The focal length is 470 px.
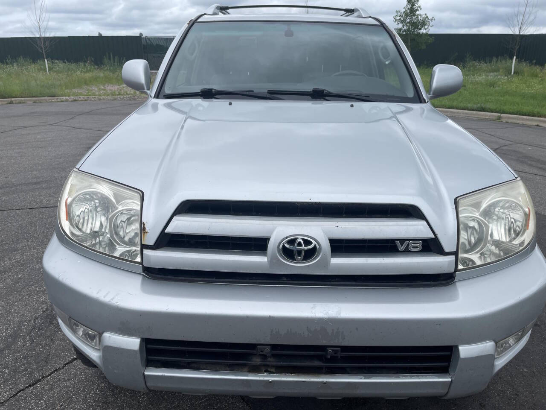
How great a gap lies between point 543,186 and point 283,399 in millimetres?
4447

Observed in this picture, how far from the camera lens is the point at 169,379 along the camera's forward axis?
1564 mm

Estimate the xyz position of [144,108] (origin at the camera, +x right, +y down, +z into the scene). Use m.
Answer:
(-0.71, -0.53, 2.59)

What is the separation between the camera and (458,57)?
2719 cm

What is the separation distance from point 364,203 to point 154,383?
3.06 ft

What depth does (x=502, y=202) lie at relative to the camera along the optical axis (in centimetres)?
176

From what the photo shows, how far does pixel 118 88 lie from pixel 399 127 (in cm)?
1637

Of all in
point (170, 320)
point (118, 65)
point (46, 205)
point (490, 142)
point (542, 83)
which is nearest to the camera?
point (170, 320)

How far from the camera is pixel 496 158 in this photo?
2014 millimetres

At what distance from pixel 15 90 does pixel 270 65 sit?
1421cm

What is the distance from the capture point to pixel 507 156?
665cm

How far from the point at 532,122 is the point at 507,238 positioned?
9578 mm

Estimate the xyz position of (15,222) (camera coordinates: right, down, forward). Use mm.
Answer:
(-2229, 154, 4078)

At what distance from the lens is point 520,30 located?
21.7m

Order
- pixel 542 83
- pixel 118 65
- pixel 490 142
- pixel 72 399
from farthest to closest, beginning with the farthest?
pixel 118 65 > pixel 542 83 > pixel 490 142 > pixel 72 399

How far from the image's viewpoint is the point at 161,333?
60.2 inches

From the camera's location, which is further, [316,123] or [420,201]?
[316,123]

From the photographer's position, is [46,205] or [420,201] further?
[46,205]

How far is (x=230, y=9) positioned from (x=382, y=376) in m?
3.39

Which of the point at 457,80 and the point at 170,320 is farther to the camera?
the point at 457,80

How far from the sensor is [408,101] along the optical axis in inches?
107

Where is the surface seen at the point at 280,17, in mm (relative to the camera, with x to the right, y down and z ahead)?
(54, -1279, 3215)

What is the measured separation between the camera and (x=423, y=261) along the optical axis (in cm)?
159
